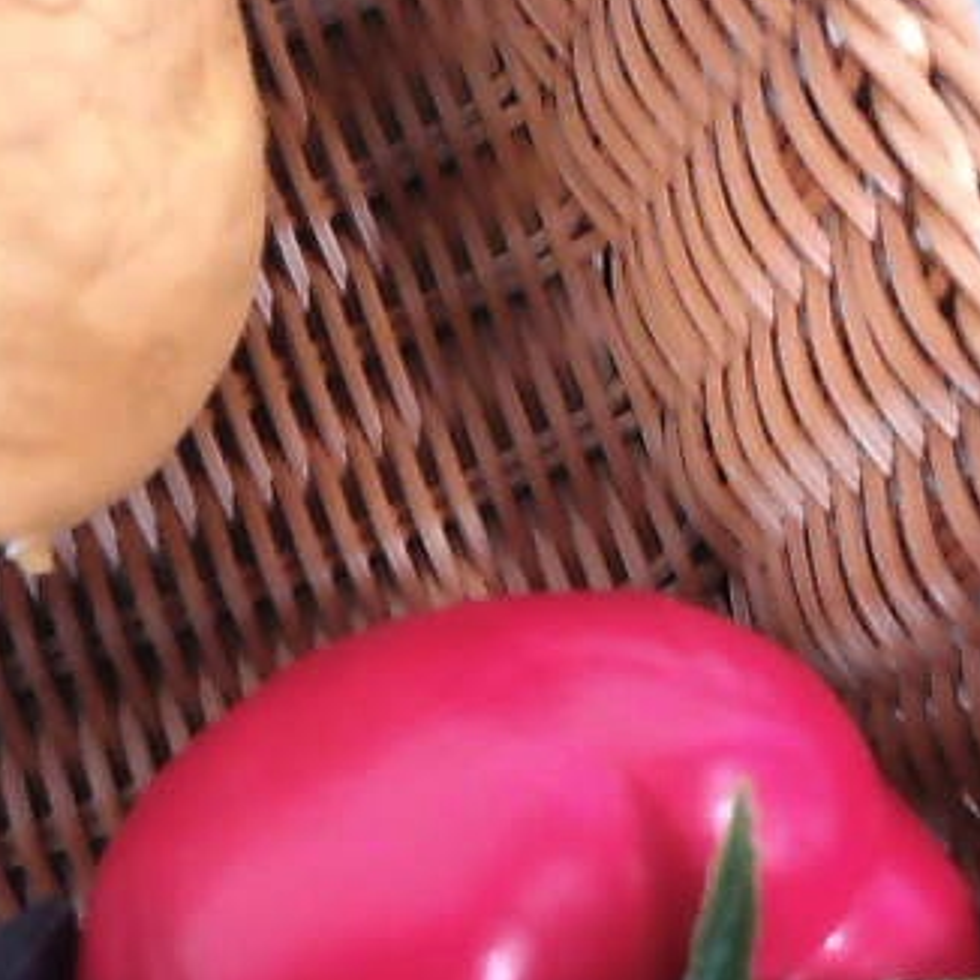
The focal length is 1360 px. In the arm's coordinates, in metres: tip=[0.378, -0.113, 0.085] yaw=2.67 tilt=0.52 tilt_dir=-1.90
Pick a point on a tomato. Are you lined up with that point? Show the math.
Tomato: at (425, 876)
Where the gripper would land: (544, 930)
Error right in the picture: about -0.006 m
Error up in the picture: about 0.006 m
Picture right, in the arm's axes = (cos(yaw), sin(yaw)) = (cos(2.67), sin(2.67)) = (-0.891, 0.454)
Picture up, in the arm's axes = (-sin(yaw), cos(yaw)) = (-0.454, -0.891)
Move = error right * picture right + error up * picture up = -0.006 * (-0.891, 0.454) + 0.006 * (-0.454, -0.891) = (0.003, -0.008) m
New position = tip + move = (0.378, -0.113) + (0.003, -0.008) = (0.381, -0.121) m
Distance to move = sqrt(0.003^2 + (-0.008)^2) = 0.009 m
Lined up (within 0.02 m)? 0.009 < 0.02, so yes
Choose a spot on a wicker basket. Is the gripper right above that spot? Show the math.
Wicker basket: at (843, 332)
Where the gripper would land: (544, 930)
Error right in the picture: about 0.031 m
Error up in the picture: about 0.060 m
Picture right, in the arm's axes = (cos(yaw), sin(yaw)) = (cos(2.67), sin(2.67)) = (-0.891, 0.454)
Picture up, in the arm's axes = (-sin(yaw), cos(yaw)) = (-0.454, -0.891)
Move = error right * picture right + error up * picture up = 0.031 * (-0.891, 0.454) + 0.060 * (-0.454, -0.891) = (-0.055, -0.039) m
New position = tip + move = (0.378, -0.113) + (-0.055, -0.039) = (0.323, -0.152) m
Distance to move = sqrt((-0.055)^2 + (-0.039)^2) = 0.067 m
Lined up (within 0.02 m)? 0.067 >= 0.02, so no
